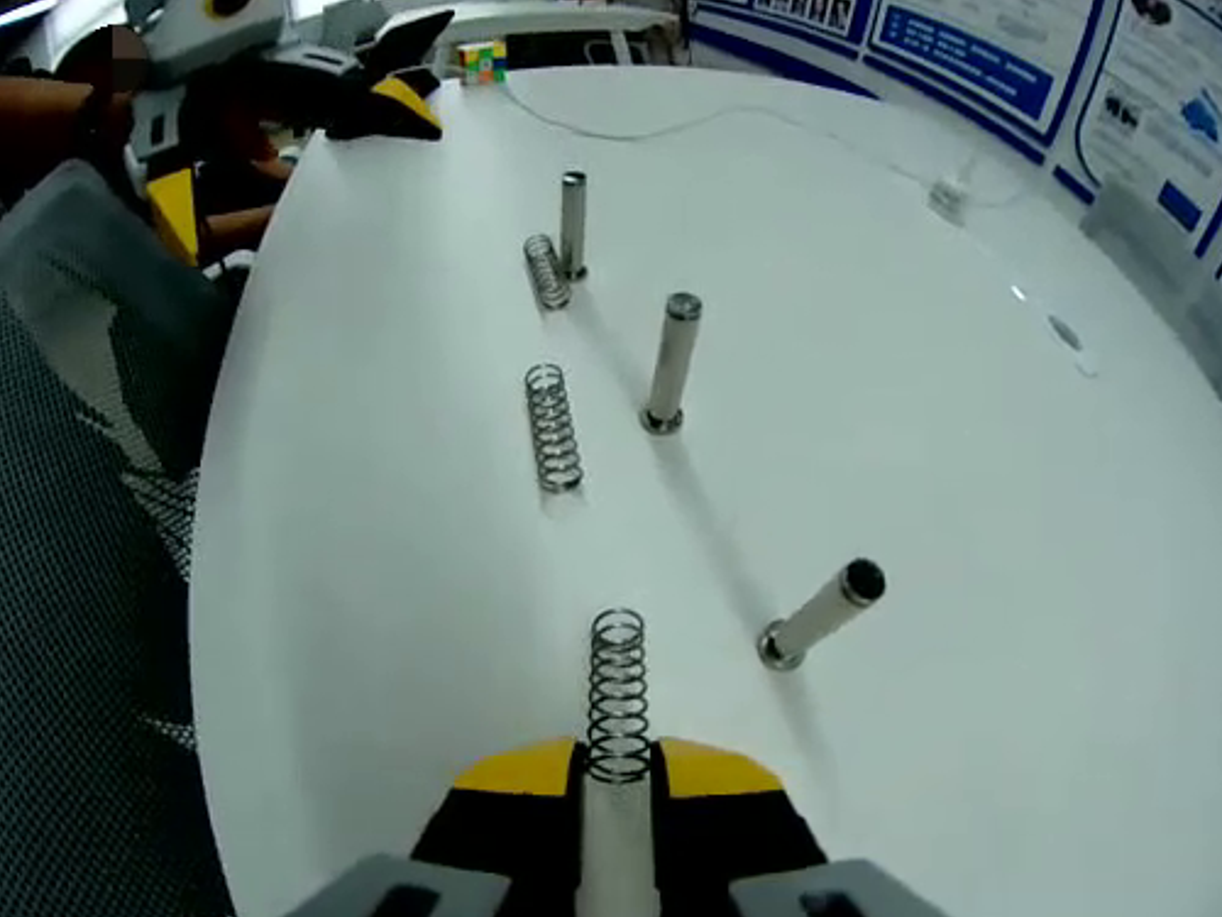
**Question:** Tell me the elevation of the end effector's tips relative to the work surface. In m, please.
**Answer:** about 0.018 m

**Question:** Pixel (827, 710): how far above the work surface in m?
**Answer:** about 0.000 m

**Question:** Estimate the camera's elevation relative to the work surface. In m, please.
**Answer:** about 0.157 m

